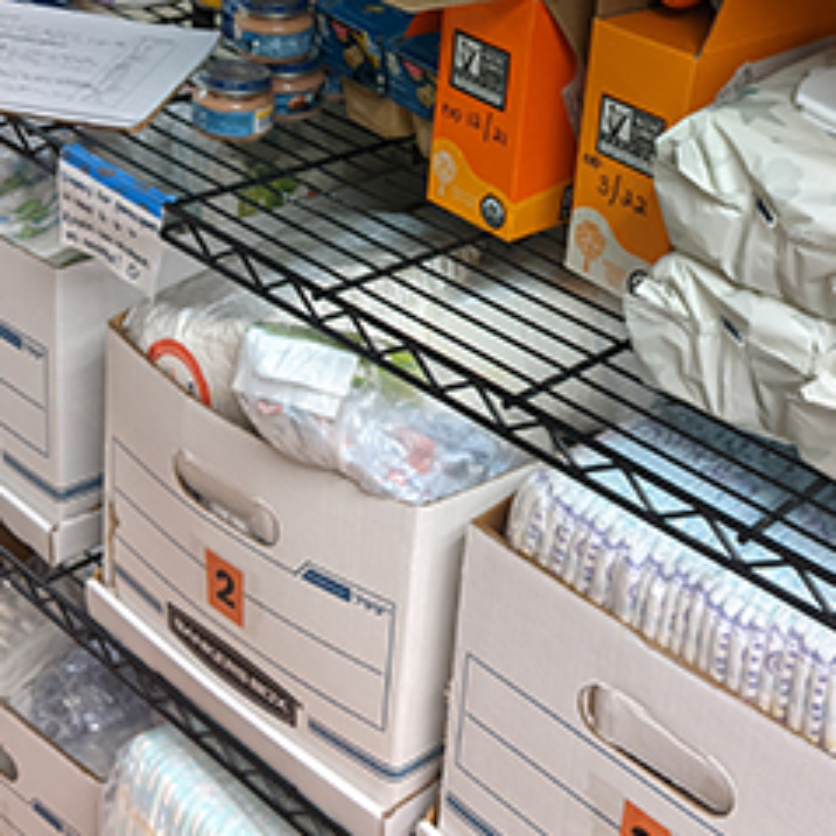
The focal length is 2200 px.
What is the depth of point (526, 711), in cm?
126.4
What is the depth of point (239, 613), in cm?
143.3
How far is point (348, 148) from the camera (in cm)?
160.4
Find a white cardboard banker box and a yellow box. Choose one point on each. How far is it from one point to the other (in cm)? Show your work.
White cardboard banker box: at (285, 599), depth ≈ 138.7 cm
Yellow box: at (715, 47), depth ≈ 128.4 cm
Difference across the image ≈ 43.4 cm
Depth difference = 138.7 − 128.4 = 10.3 cm
Straight-line distance = √(difference across the image² + depth difference²) = √(43.4² + 10.3²) = 44.6 cm
